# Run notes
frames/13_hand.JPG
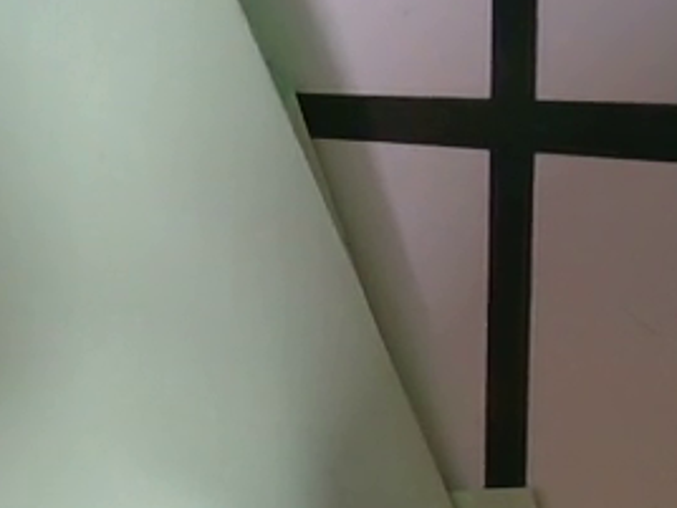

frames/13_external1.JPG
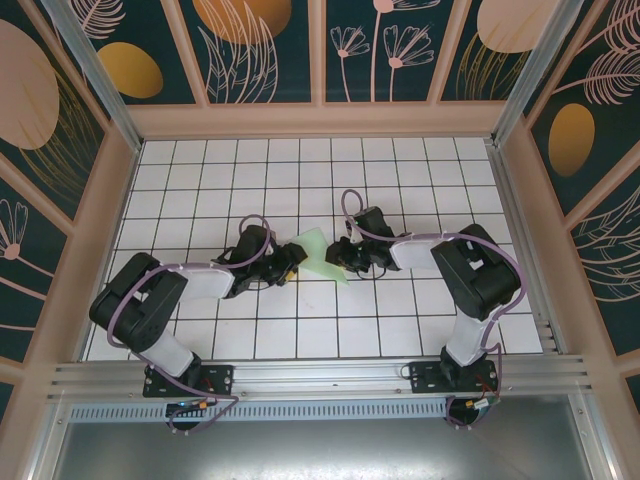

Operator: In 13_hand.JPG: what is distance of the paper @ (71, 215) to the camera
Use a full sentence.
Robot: Along the camera's viewing axis, the paper @ (71, 215) is 0.117 m out.
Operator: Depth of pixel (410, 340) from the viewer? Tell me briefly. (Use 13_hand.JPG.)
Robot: The image puts pixel (410, 340) at a depth of 0.089 m.
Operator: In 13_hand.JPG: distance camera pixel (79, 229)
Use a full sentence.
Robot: Relative to the camera, pixel (79, 229) sits at a depth of 0.116 m.
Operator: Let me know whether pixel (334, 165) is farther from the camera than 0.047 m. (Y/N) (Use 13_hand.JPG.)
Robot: Y
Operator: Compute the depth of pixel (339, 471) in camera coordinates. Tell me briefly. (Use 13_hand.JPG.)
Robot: The distance from the camera to pixel (339, 471) is 0.097 m.
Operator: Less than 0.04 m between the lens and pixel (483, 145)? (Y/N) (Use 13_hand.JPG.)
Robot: N
